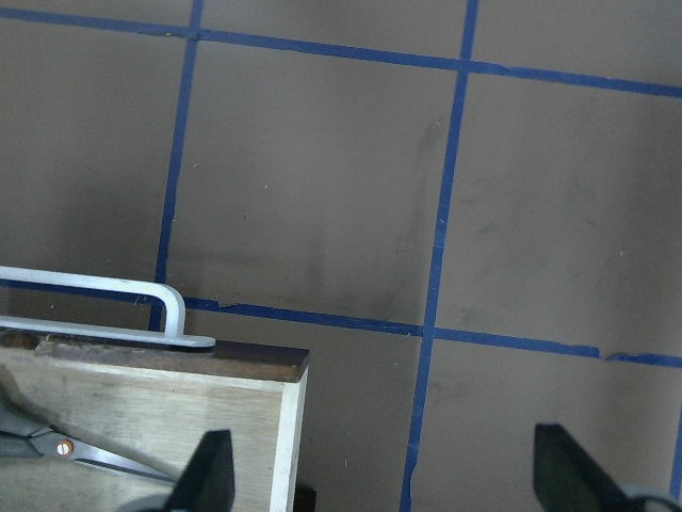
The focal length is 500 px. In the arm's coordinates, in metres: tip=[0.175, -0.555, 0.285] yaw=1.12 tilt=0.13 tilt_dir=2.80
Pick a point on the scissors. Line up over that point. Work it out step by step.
Scissors: at (27, 436)
Spot straight below the gripper: (364, 331)
Error right in the image: about -0.224 m
Error up in the image: about -0.049 m
Image right, in the arm's axes = (cos(yaw), sin(yaw)) = (cos(1.12), sin(1.12)) = (0.436, 0.900)
Image up, in the arm's axes = (-sin(yaw), cos(yaw)) = (-0.900, 0.436)
Move = error right * image right + error up * image up = -0.224 * (0.436, 0.900) + (-0.049) * (-0.900, 0.436) = (-0.054, -0.223) m
Goal = tip + move = (0.175, -0.555) + (-0.054, -0.223) = (0.121, -0.778) m
Distance to move = sqrt((-0.054)^2 + (-0.223)^2) = 0.229 m
Lined up to begin with (within 0.02 m)? 0.229 >= 0.02, so no
